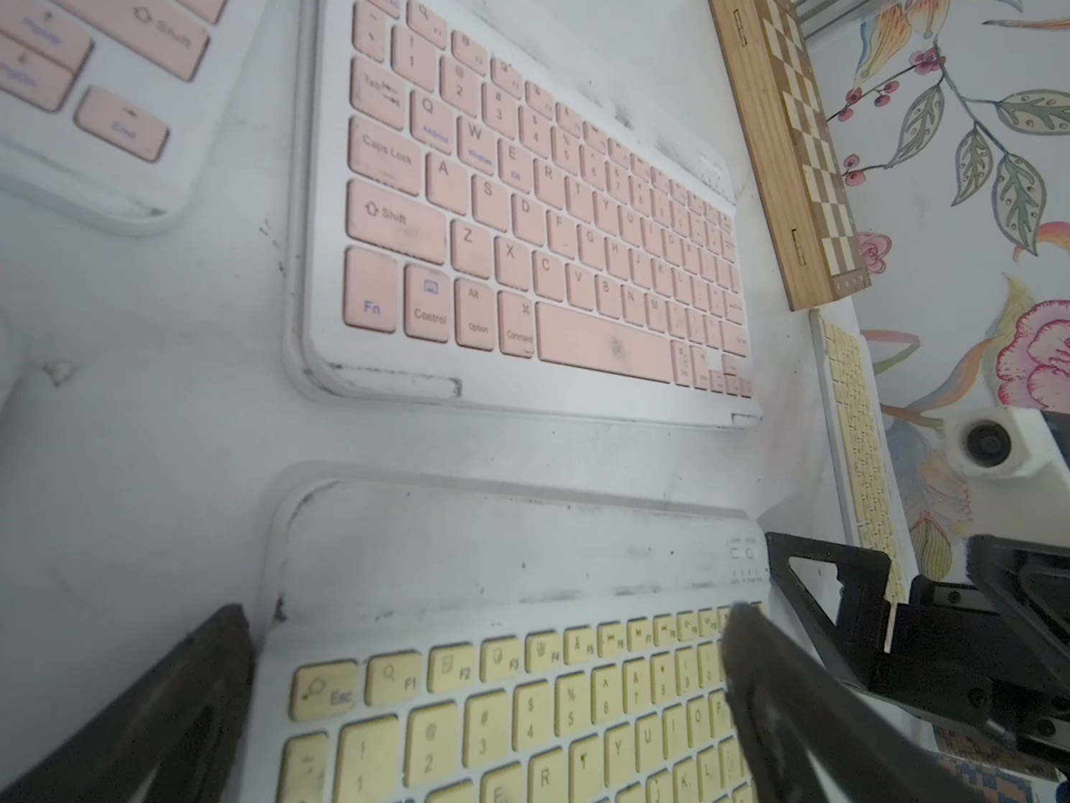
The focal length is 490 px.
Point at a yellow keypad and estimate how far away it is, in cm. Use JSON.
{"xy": [324, 684], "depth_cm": 9.8}
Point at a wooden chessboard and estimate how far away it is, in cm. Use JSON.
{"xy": [756, 15], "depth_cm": 34.5}
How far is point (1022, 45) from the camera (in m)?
0.445
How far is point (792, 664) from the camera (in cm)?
7.6
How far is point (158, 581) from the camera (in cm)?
8.9
